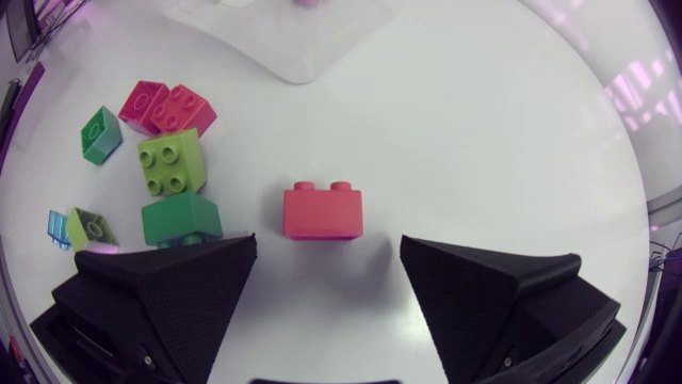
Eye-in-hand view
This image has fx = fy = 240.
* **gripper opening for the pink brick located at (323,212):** 19 mm
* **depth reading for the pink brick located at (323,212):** 95 mm
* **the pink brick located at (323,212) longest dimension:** 31 mm
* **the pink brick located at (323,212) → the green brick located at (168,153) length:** 82 mm
